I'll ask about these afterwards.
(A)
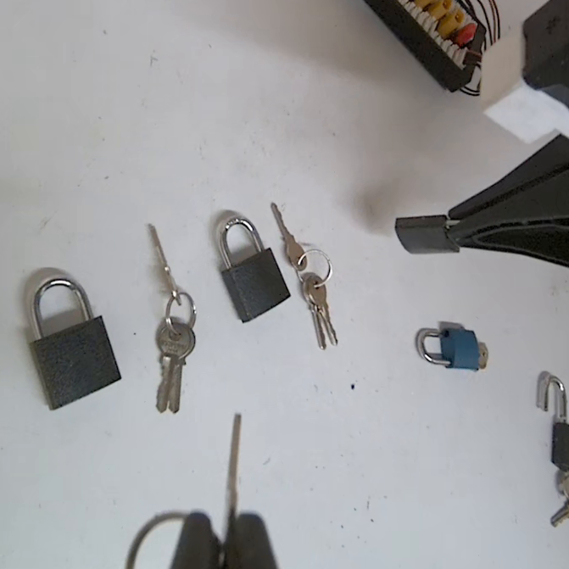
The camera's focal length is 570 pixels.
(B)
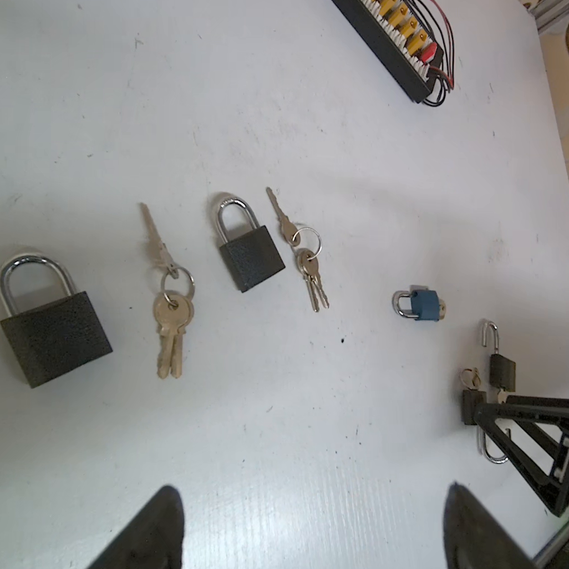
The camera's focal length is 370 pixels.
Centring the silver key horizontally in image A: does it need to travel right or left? right
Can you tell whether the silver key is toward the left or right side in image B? left
